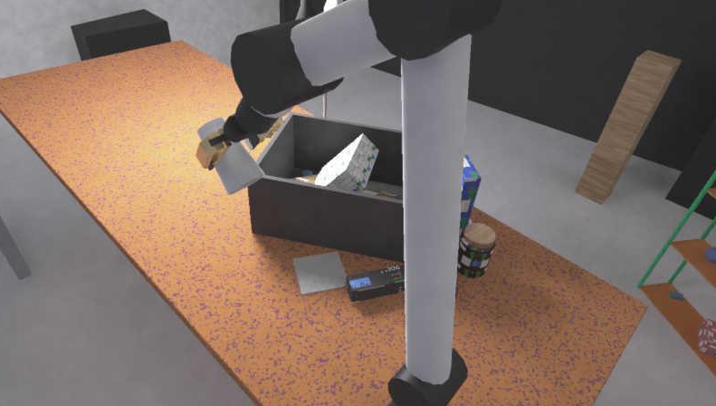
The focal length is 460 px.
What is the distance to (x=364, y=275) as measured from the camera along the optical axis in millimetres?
965

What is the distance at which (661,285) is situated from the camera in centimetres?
220.0

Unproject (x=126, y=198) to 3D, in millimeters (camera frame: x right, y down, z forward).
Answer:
(-580, -10, 1157)

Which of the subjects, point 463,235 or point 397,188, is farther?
point 397,188

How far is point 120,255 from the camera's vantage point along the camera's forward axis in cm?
211.2

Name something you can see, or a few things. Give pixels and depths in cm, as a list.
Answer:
- tile (319, 273): 100.6 cm
- jar (475, 250): 97.3 cm
- box (376, 284): 94.8 cm
- cup (233, 161): 71.1 cm

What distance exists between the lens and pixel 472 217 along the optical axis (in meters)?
1.202

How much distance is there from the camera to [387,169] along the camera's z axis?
1.253m

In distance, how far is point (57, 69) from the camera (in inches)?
66.52

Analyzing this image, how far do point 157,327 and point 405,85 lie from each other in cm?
174.9

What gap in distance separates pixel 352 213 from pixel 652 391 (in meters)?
1.554

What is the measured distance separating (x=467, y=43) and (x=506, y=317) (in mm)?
712

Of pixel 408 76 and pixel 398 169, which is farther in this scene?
pixel 398 169

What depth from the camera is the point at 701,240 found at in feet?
6.637

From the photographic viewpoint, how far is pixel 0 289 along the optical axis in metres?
1.917

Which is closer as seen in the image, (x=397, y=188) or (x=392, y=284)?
(x=392, y=284)

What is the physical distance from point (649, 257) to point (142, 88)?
248.4cm

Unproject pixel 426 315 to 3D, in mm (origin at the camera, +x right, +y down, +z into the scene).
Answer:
(81, 133, 540)
